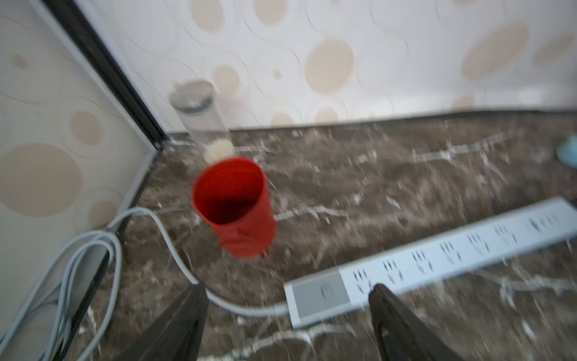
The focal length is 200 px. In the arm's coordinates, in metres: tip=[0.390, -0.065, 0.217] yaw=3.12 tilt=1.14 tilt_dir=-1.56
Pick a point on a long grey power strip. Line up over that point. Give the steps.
Long grey power strip: at (331, 292)
Where the gripper would land: (297, 331)
Offset right in the picture ≈ 0.044 m
Offset up in the picture ≈ 0.035 m
Picture right, in the arm's axes = (cos(yaw), sin(yaw)) = (cos(3.12), sin(3.12)) = (-1.000, 0.022)
Picture up, in the arm's axes = (-sin(yaw), cos(yaw)) = (-0.022, -1.000)
Move = offset right · picture right + offset up · picture up = 0.044 · (-1.000, 0.022) + 0.035 · (-0.022, -1.000) = (-0.045, -0.034) m
Goal = tip + move = (0.390, -0.065) + (-0.045, -0.034) = (0.345, -0.099) m
Distance to move = √((-0.045)² + (-0.034)²) = 0.056 m
Lined up already (within 0.02 m)? 0.056 ≥ 0.02, so no
